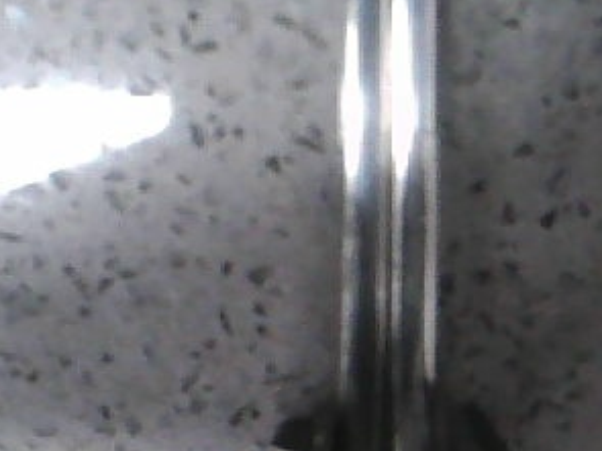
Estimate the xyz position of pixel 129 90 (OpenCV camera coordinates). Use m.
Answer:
(-0.018, -0.014, 0.110)

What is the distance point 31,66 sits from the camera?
4.29 inches

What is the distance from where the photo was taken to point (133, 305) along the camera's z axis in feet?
0.389

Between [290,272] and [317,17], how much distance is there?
3.0 cm

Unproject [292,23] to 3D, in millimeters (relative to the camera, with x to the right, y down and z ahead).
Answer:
(-1, -22, 107)

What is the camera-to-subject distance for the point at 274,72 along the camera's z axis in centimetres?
10.9

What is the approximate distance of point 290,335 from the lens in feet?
0.393

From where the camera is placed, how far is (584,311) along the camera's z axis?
0.391 feet

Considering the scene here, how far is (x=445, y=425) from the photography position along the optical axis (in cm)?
11.1

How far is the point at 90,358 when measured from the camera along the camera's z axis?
12.1 cm

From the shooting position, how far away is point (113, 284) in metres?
0.118

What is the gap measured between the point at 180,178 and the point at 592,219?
0.048 m

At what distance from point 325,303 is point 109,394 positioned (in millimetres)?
28

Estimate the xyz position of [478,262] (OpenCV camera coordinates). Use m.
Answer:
(0.021, 0.004, 0.117)

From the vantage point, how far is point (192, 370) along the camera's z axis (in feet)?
0.398

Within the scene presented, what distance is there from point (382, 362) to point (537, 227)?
0.025 meters

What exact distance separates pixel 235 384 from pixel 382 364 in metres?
0.018
